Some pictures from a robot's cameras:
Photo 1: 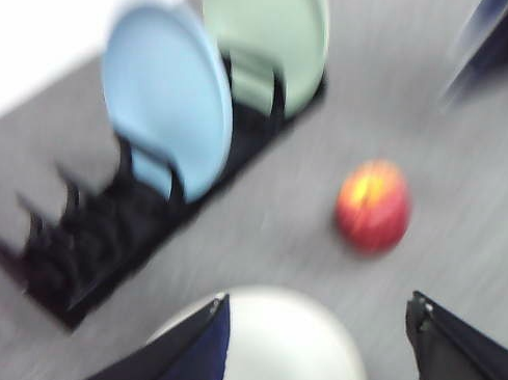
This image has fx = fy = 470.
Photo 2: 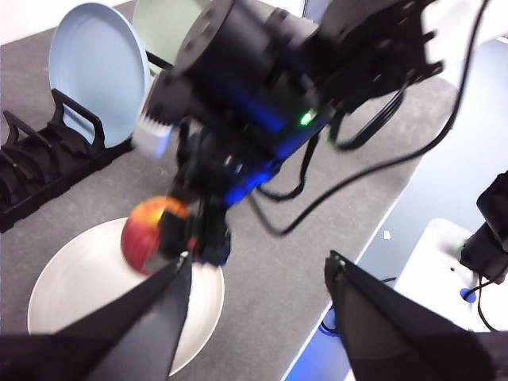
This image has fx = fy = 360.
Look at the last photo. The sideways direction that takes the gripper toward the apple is left.
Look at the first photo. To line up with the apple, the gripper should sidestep right.
